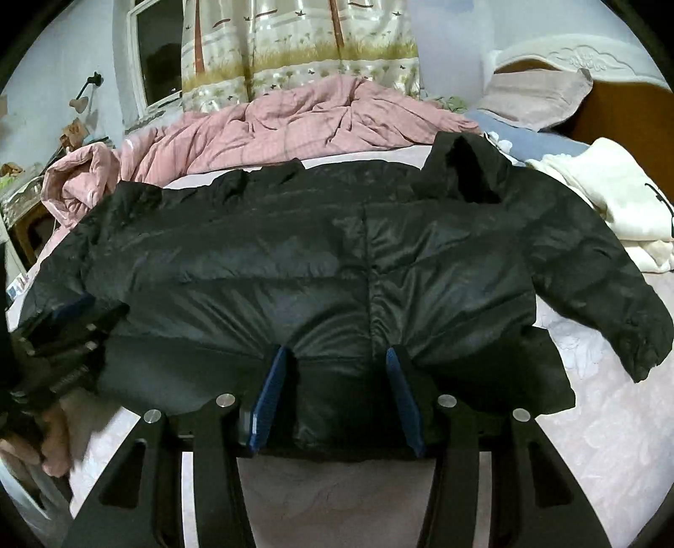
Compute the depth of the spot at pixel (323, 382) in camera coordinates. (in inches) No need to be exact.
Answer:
That's 4 in.
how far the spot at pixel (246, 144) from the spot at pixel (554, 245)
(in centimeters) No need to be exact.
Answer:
I'd say 67 cm.
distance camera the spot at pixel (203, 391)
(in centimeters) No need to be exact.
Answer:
The camera is 10 cm from the spot at pixel (203, 391).
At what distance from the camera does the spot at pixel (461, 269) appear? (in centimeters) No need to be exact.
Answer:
That's 13 cm.
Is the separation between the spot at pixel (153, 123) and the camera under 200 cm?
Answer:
yes
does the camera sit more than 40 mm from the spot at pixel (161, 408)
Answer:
yes
